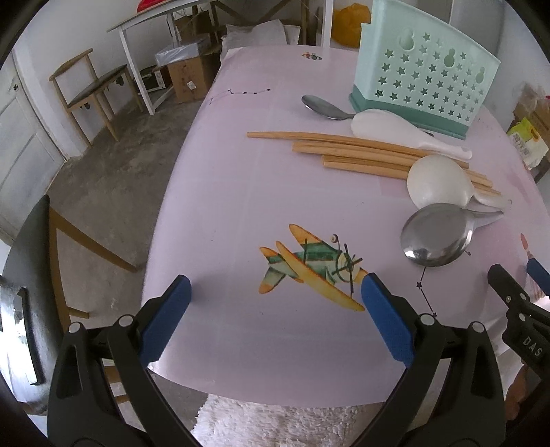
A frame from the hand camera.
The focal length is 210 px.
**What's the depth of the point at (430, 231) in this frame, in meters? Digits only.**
0.116

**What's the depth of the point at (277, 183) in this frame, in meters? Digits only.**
0.153

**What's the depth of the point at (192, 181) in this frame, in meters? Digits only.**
0.158

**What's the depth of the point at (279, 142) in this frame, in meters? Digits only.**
0.177

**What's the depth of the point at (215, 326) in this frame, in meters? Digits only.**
0.104

